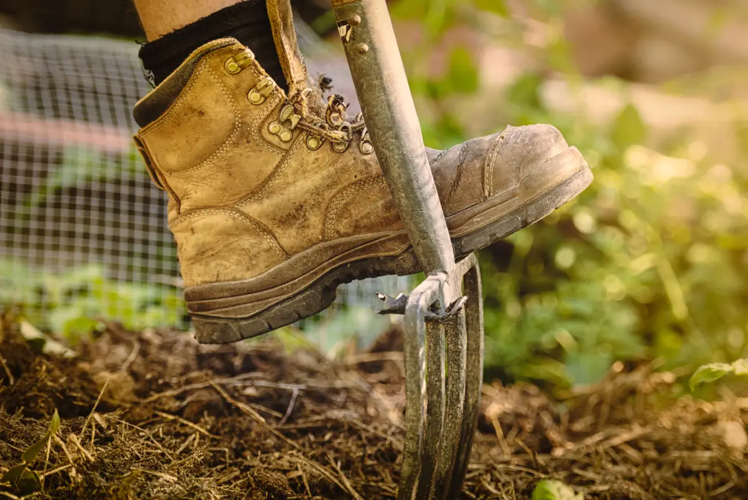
i need the depth for the rubber lug outsole
Report lengths in cm. Roughly is fine. Number only. -> 57
How far away does the spot at <308, 224> sit from the point where this was shot in cm? Roughly is fine. Number only. -> 58
Where along the depth axis is the spot at <217, 190>, counting from the camera in cm? Roughly is fine. Number only. -> 58
